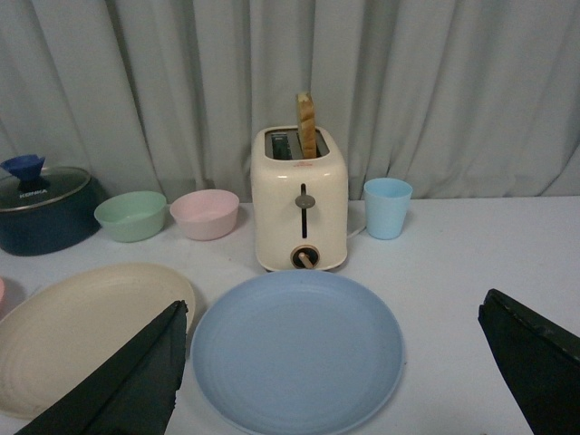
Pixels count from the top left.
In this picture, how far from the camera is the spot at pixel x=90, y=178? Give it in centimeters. 62.6
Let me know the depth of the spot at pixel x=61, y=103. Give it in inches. 23.4
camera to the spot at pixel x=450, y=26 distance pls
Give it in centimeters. 53.1
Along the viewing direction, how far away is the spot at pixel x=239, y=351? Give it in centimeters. 40.1
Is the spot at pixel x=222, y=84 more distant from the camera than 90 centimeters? no
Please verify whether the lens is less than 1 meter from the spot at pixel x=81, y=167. yes
